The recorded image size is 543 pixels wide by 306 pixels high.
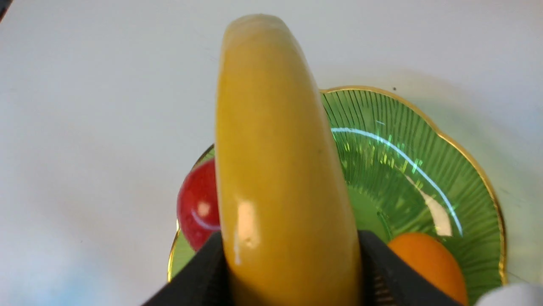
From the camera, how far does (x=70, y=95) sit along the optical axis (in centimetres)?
50.3

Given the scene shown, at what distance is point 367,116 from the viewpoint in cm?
28.6

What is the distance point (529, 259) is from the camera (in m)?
0.24

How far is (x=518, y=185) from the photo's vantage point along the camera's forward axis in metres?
0.26

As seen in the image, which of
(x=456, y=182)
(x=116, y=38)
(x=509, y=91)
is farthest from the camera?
(x=116, y=38)

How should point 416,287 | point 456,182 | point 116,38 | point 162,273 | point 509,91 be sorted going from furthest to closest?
point 116,38
point 162,273
point 509,91
point 456,182
point 416,287

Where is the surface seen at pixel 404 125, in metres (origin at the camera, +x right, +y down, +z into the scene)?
(0.088, -0.024, 0.271)

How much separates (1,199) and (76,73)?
19.1 centimetres

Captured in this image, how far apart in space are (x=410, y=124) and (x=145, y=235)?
27.3 cm

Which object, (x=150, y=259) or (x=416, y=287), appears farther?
(x=150, y=259)

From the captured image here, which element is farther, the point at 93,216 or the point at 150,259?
the point at 93,216

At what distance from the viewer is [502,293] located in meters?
0.18

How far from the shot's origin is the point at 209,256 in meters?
0.10

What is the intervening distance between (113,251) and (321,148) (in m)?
0.36

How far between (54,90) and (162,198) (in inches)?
10.34

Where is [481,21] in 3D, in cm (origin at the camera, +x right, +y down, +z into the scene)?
(15.8, -10.8, 30.2)

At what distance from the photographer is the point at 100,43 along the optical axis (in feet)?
1.66

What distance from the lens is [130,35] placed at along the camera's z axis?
0.48 m

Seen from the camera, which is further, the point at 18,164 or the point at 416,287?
the point at 18,164

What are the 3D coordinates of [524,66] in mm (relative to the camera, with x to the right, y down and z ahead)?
(176, -68, 279)

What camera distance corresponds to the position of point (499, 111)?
27.8 centimetres

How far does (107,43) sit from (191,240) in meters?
0.35

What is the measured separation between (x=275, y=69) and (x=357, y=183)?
212mm
